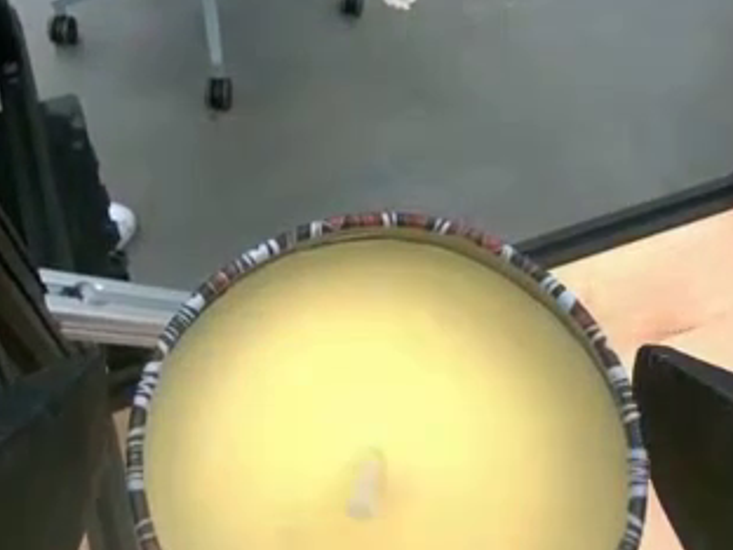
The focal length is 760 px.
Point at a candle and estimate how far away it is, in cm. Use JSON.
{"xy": [370, 438], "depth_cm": 9.3}
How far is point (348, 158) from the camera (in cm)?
149.8
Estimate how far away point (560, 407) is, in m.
0.09
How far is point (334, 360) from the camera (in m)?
0.10
